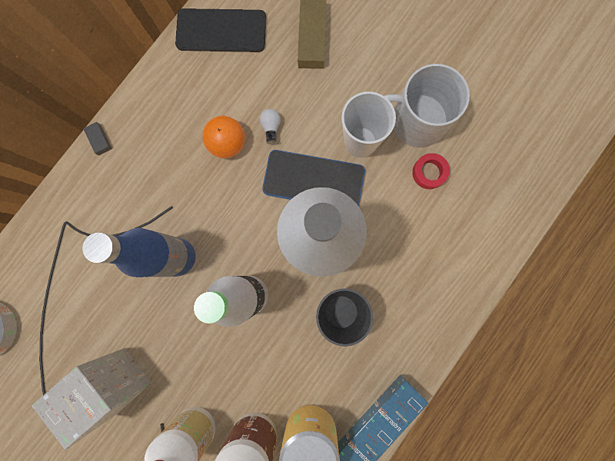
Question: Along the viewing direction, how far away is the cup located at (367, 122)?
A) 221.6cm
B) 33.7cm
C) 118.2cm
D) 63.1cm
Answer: D) 63.1cm

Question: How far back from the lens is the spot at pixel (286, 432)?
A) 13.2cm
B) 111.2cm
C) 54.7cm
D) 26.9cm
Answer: C) 54.7cm

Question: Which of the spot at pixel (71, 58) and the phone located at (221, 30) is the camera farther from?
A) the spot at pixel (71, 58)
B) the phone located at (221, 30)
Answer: A) the spot at pixel (71, 58)

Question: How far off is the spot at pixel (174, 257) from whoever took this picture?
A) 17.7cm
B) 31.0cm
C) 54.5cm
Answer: C) 54.5cm

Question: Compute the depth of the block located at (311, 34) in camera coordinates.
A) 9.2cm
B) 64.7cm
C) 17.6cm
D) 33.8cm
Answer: B) 64.7cm

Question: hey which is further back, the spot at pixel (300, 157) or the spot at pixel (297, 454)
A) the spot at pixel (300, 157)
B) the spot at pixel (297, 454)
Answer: A) the spot at pixel (300, 157)

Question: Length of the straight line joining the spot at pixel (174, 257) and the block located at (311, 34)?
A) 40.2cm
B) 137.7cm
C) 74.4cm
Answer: A) 40.2cm

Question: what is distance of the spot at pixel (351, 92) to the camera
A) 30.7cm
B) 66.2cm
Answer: B) 66.2cm

